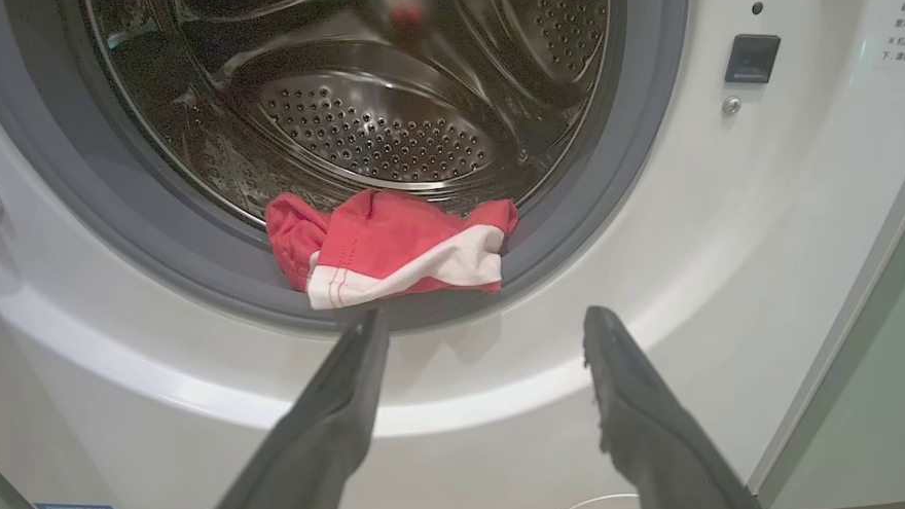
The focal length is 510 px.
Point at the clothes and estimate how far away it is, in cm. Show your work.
Location: (390, 246)
Edges: (275, 252), (504, 243)
Size in the image = sqrt((504 - 275)**2 + (252 - 243)**2) = 229 px
True size ~ 13.9 cm
Depth = focal length * true size / size in the image = 510 * 13.9 / 229 = 31.0 cm
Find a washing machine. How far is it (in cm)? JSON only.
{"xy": [770, 215], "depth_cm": 27.3}
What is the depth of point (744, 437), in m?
0.388
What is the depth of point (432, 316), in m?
0.321
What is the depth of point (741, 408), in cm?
36.6
